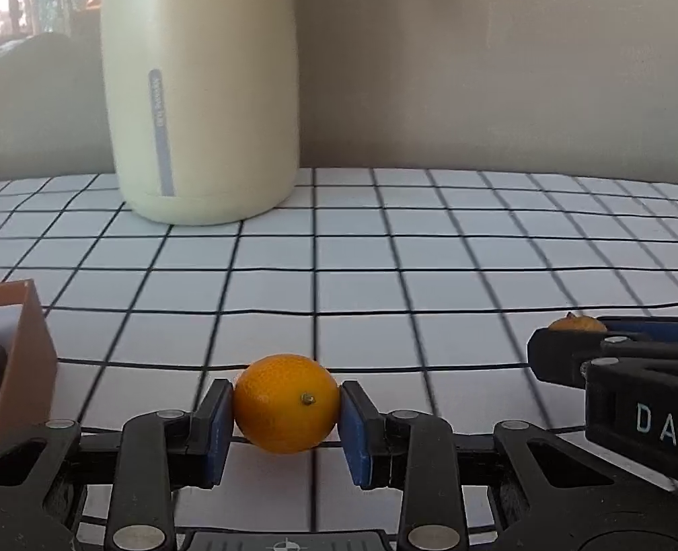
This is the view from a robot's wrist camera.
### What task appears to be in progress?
A gripper appears to be picking up or moving a small round fruit.

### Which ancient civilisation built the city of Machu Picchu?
The Inca civilisation

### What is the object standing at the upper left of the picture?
It is a cream-coloured, rounded container with a narrow grey-blue vertical label.

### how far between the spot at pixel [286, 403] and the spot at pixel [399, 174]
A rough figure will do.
about 0.30 m

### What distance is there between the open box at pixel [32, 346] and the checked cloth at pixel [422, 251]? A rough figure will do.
about 0.22 m

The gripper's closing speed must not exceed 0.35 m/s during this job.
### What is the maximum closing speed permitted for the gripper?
0.35 m/s

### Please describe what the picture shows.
A black gripper holds a small orange fruit above a white surface with a black grid pattern, with a cream container behind it, part of a brownish box at the left and another gripper at the right.

